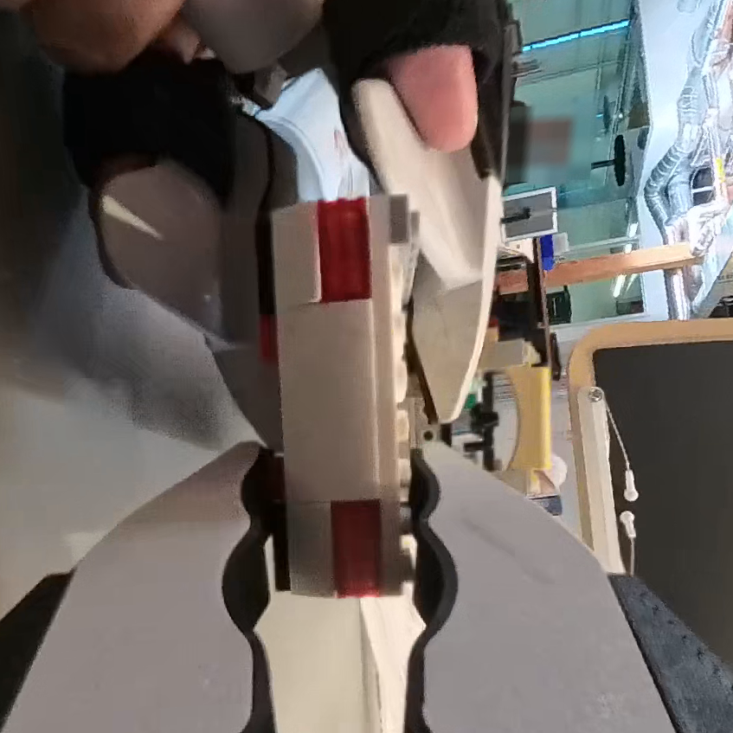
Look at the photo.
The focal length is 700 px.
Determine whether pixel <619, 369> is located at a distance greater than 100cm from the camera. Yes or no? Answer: No.
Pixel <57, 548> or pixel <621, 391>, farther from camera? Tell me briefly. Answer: It's pixel <621, 391>.
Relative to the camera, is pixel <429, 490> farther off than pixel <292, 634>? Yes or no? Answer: No.
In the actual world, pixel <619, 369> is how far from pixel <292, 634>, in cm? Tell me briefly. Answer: approx 44.6cm
